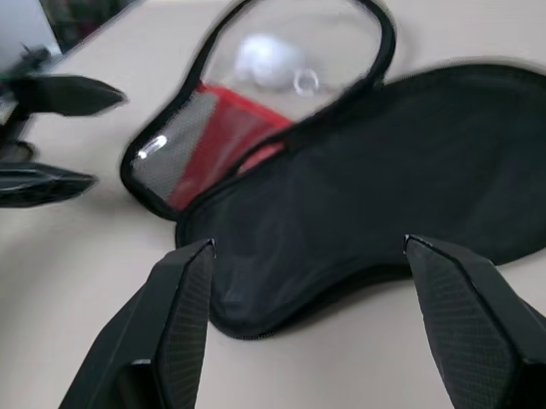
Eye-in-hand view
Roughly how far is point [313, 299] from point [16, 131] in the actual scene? Around 9.1 inches.
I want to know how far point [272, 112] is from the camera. Around 12.9 inches.
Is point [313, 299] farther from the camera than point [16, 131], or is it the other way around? Point [16, 131].
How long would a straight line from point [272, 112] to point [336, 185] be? Around 4.0 inches.
